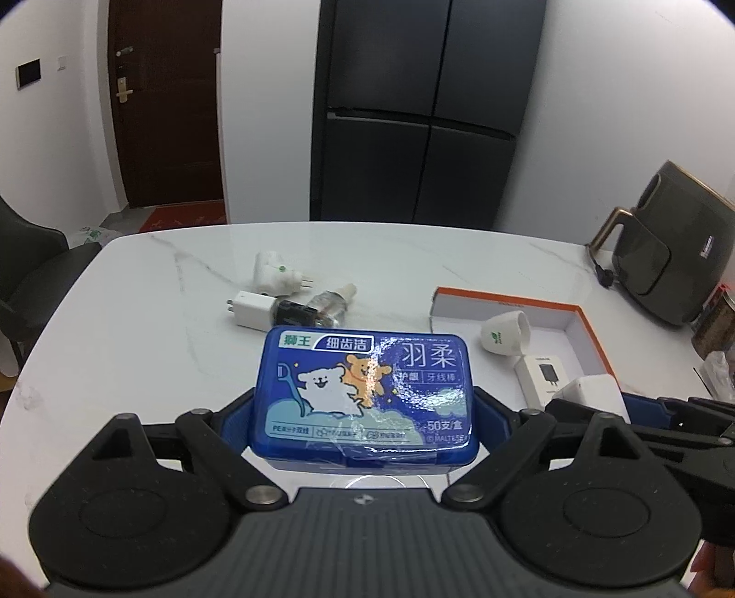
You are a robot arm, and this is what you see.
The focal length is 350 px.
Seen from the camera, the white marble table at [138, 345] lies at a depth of 36.7 centimetres.
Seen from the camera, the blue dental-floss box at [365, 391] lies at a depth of 12.6 centimetres.
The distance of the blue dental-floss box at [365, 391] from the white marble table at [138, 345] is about 37.9 centimetres.
